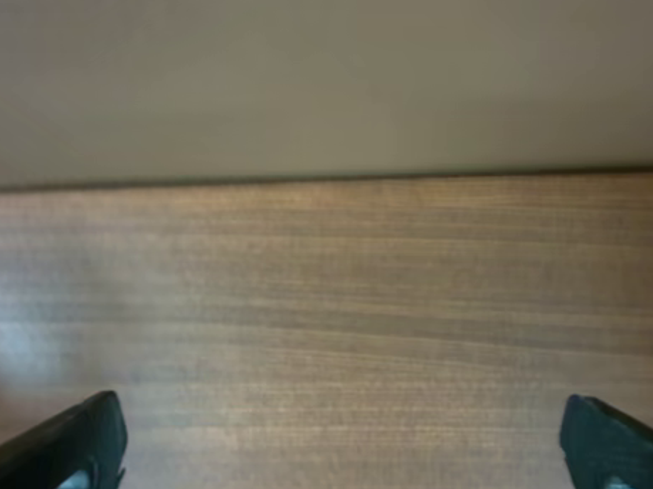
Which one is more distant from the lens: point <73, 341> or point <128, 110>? point <73, 341>
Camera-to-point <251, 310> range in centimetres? 31 centimeters
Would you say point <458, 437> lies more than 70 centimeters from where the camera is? no
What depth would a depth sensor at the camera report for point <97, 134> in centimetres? 27 centimeters
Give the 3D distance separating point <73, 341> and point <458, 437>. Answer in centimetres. 26 centimeters
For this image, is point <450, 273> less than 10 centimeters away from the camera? no
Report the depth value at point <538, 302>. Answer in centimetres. 30 centimeters
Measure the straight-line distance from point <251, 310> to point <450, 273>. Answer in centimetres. 14 centimeters
